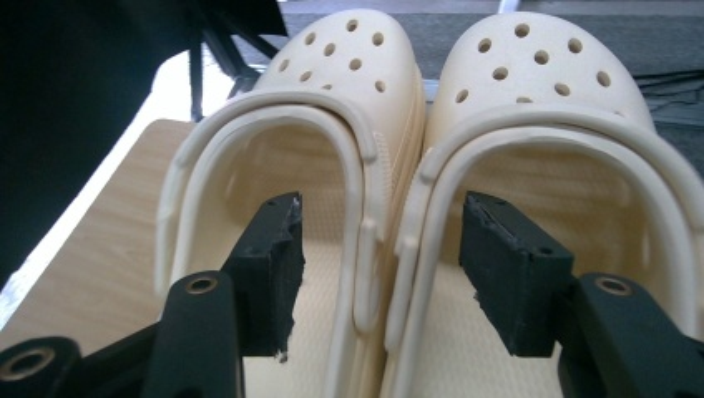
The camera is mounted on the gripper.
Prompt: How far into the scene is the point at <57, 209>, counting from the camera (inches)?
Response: Somewhere near 42.8 inches.

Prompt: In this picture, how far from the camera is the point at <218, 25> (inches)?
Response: Depth: 50.8 inches.

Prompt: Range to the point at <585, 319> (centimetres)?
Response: Its depth is about 6.2 centimetres.

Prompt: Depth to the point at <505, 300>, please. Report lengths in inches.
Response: About 3.1 inches.

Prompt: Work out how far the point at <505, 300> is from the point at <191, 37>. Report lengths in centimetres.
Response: I get 150.9 centimetres.

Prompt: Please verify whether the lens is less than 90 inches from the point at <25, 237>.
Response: Yes.

